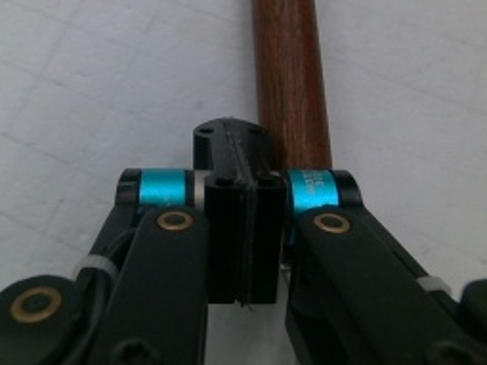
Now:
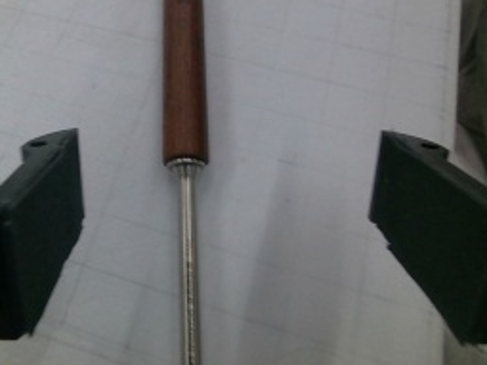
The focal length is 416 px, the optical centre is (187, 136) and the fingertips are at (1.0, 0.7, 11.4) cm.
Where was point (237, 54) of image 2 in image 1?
[415, 81]
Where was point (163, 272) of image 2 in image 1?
out of view
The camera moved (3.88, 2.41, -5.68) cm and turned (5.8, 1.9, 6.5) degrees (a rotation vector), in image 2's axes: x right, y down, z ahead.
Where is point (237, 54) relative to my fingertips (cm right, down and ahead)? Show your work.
In image 1: (415, 81)
Lens distortion: small
With the camera's turn undone = (415, 81) rotated by (-5.8, -1.9, -6.5) degrees = (390, 100)
Disparity in x = 390 − 237 = 153 px
Pixels from centre = 390 − 187 = 203 px
Depth = (focal length × move right − pixels from centre × move ahead) ÷ disparity = (416 × 3.88 − 203 × (-5.68)) ÷ 153 = (1614.08 − (-1153.04)) ÷ 153 = 2767.12 ÷ 153 = 18.1 cm
Right of the camera = (x − centre x) × depth ÷ focal length = (237 − 187) × 18.1 ÷ 416 = 2.2 cm
Down from the camera = (y − centre y) × depth ÷ focal length = (54 − 136) × 18.1 ÷ 416 = -3.6 cm
Offset = (right, down, depth) − fingertips = (2.2, -3.6, 18.1) − (1.0, 0.7, 11.4) = (1.2, -4.3, 6.7) cm
Between the fingers? no
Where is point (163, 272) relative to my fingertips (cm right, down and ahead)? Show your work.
In image 1: out of view, so can't triangulate
Depth by eye ≈ 14.6 cm
Right of the camera = (x − centre x) × depth ÷ focal length = (163 − 187) × 14.6 ÷ 416 = -0.8 cm
Down from the camera = (y − centre y) × depth ÷ focal length = (272 − 136) × 14.6 ÷ 416 = 4.8 cm
Offset = (right, down, depth) − fingertips = (-0.8, 4.8, 14.6) − (1.0, 0.7, 11.4) = (-1.8, 4.1, 3.2) cm
Between the fingers? no
